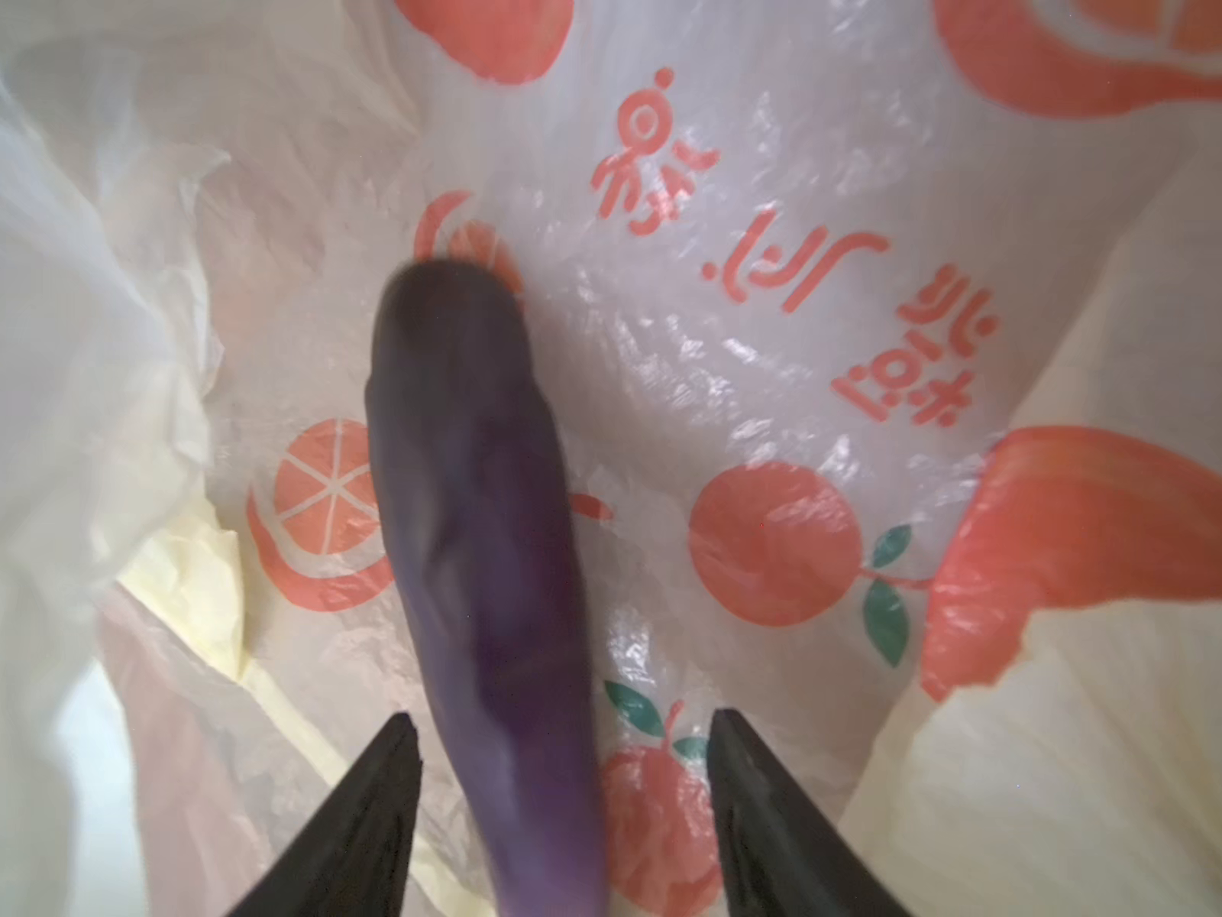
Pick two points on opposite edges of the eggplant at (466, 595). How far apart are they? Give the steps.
Actual size ≈ 4.6 cm
Opposite edges: (403, 606), (582, 576)
Size in the image = √((582 - 403)² + (606 - 576)²) = 181 px
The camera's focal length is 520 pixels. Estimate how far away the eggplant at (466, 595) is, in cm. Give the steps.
Distance = focal length × actual size / size in the image = 520 × 4.6 / 181 = 13.2 cm
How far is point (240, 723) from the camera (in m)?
0.176
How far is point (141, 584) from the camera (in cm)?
18.4
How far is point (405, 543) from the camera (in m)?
0.130
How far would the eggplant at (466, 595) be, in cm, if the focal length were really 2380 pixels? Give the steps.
Distance = focal length × actual size / size in the image = 2380 × 4.6 / 181 = 60.5 cm
